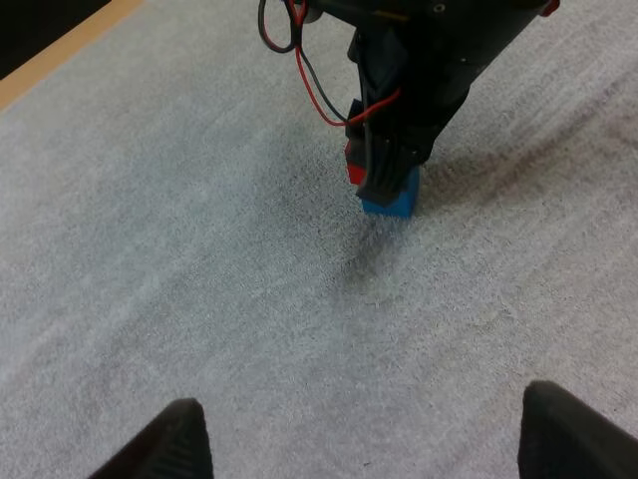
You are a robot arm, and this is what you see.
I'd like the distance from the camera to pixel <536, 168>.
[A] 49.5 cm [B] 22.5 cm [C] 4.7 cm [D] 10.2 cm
[A]
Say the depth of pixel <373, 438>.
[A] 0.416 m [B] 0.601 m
[A]
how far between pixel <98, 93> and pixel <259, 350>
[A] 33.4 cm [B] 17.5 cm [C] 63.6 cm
[A]
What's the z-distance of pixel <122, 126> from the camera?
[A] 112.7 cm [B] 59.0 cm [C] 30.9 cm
[B]
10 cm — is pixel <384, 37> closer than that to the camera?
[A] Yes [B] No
[B]
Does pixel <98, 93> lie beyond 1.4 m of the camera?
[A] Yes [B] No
[B]
